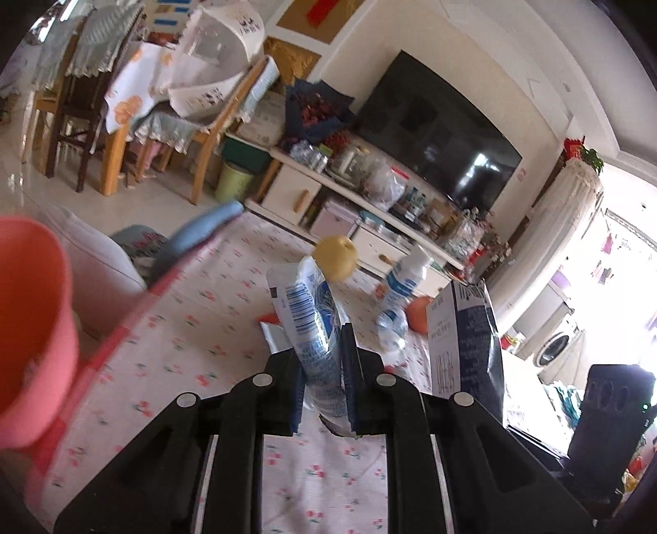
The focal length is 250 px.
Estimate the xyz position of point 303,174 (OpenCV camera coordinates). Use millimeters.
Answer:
(-117, -510, 1299)

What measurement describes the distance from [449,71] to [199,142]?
165.8 centimetres

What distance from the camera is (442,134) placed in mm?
1368

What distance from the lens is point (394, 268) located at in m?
0.44

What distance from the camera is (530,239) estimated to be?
1449mm

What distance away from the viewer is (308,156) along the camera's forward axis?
1.25 m

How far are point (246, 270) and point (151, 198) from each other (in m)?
1.17

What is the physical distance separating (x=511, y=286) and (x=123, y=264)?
208.7 cm

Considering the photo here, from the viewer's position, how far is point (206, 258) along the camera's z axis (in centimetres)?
31.2

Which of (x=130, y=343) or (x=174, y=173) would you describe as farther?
(x=174, y=173)

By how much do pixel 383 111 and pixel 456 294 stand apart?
5.158ft

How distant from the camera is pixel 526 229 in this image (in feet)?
5.08

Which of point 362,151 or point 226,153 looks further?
point 362,151

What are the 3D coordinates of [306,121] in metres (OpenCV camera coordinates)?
(-0.097, -0.799, 1.203)

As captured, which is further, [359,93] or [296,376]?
[359,93]

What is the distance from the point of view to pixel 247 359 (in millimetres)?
231

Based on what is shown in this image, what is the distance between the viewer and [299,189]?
4.403 ft

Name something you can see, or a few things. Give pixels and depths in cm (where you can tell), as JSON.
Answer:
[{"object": "carton", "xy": [464, 341], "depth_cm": 12.7}, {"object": "small green bin", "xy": [234, 181], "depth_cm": 136.0}, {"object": "pink bin", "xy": [29, 321]}, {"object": "crumpled white-and-blue plastic wrapper", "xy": [314, 312], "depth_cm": 9.1}, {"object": "TV cabinet", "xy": [296, 193], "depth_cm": 135.3}]
